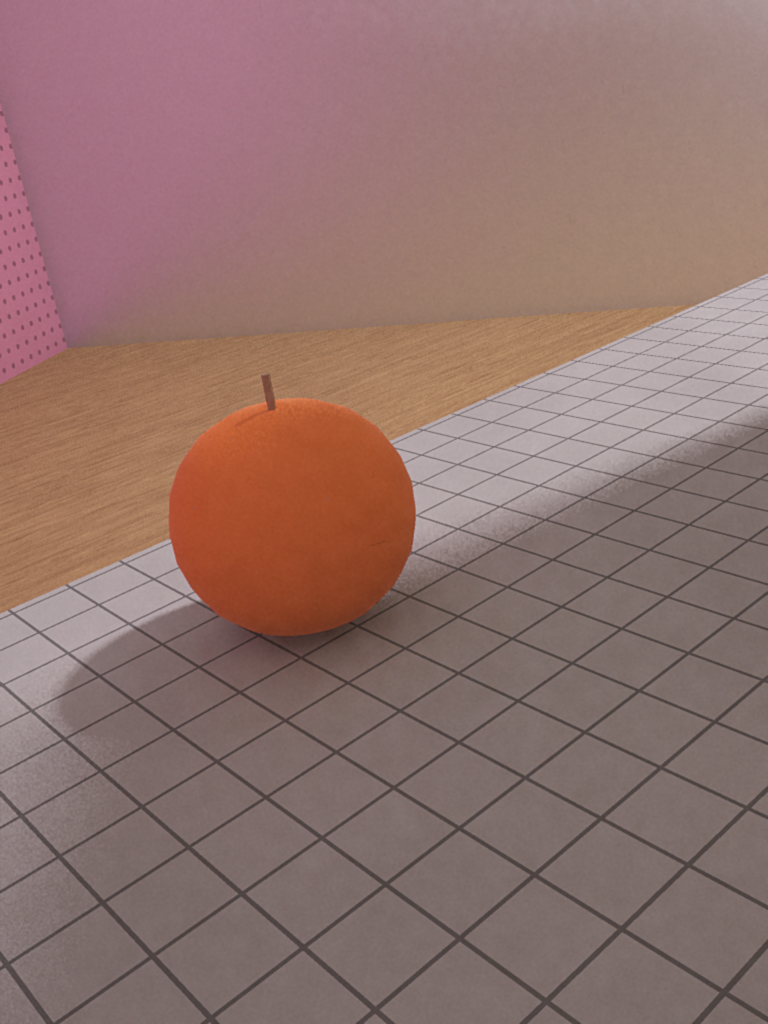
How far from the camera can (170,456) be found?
2546mm

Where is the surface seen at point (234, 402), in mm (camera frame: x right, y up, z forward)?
(-415, 304, 2887)

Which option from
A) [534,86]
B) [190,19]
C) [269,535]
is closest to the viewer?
[269,535]

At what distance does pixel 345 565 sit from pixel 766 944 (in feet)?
0.438

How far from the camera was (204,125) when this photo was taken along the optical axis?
332.3cm

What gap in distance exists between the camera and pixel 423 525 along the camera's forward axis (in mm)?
359

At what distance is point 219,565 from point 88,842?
0.248 ft

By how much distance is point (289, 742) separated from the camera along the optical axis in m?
0.255

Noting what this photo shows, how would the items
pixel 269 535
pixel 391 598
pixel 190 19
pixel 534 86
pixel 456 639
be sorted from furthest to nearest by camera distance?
1. pixel 190 19
2. pixel 534 86
3. pixel 391 598
4. pixel 456 639
5. pixel 269 535

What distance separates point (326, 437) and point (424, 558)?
0.249 ft

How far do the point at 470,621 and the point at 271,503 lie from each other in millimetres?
70

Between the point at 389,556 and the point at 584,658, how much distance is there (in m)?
0.058

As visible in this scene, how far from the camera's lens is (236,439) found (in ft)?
0.906

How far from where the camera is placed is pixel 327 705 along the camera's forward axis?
10.53 inches

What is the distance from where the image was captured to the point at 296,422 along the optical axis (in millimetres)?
278

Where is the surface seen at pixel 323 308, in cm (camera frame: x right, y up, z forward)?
(-20.2, 68.0, 347.5)

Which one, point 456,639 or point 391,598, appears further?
point 391,598

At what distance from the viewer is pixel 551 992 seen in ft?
0.585

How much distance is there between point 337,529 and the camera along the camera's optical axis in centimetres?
26.8

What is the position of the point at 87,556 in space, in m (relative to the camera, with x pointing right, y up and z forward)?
(-0.588, -0.088, 2.063)
